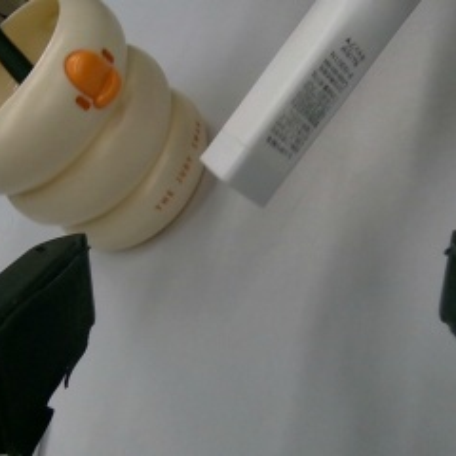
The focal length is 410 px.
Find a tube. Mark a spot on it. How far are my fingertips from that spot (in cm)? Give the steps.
Where the fingertips would meet: pixel (260, 255), depth ≈ 11.4 cm
Tube: pixel (310, 97), depth ≈ 11.6 cm
Ahead = object depth - fingertip depth = 11.6 - 11.4 = 0.2 cm
Right of the fingertips ≈ 1.4 cm
Down from the fingertips ≈ -4.4 cm
Straight-line distance = √(ahead² + right² + down²) = √(0.2² + 1.4² + (-4.4)²) = 4.6 cm
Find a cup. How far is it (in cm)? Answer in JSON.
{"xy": [75, 128], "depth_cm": 16.0}
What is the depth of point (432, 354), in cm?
13.8
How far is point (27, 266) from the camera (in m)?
0.076
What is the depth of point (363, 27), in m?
0.112
